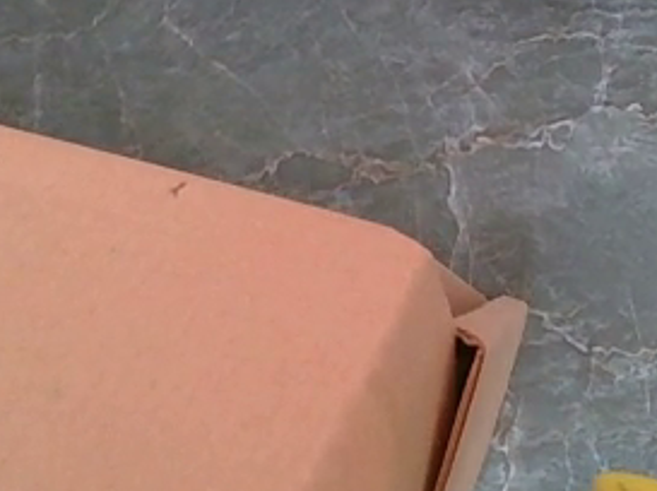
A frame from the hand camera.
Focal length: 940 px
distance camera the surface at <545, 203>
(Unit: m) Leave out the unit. 0.191
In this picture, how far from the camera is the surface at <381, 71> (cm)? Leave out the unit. 20.0
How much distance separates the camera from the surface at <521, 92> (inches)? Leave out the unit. 7.6
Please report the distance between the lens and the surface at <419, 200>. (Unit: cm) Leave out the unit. 19.8
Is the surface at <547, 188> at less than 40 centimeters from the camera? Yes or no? Yes
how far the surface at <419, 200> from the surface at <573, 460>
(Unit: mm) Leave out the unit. 62
